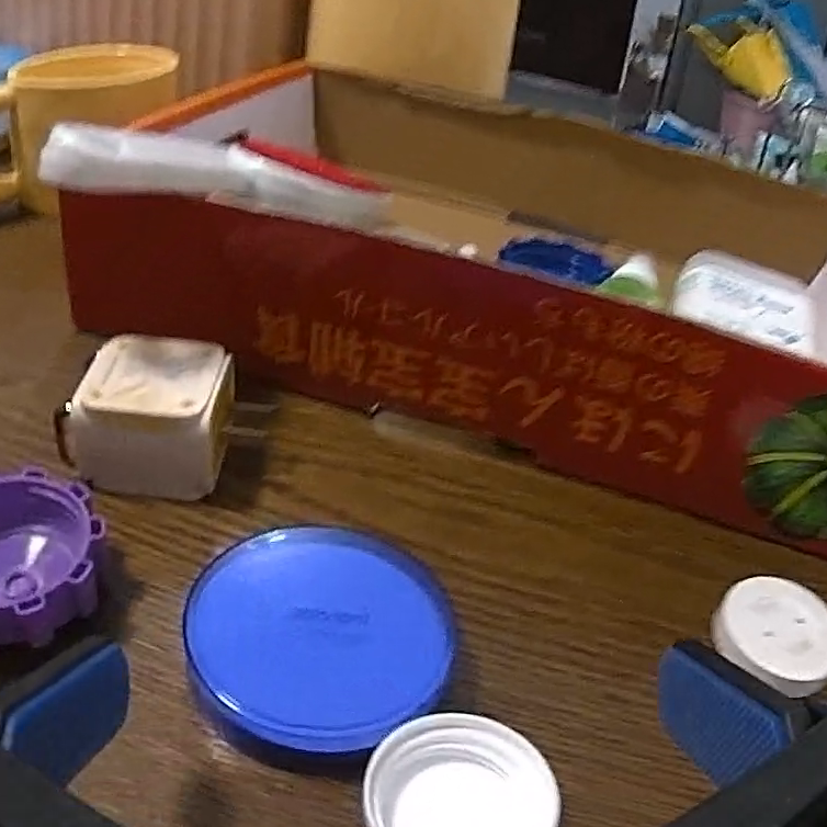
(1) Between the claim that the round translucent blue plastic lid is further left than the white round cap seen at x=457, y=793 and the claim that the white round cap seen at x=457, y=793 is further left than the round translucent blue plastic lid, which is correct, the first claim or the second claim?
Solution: The first claim
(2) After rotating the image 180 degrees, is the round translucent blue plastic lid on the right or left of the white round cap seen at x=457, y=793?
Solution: Right
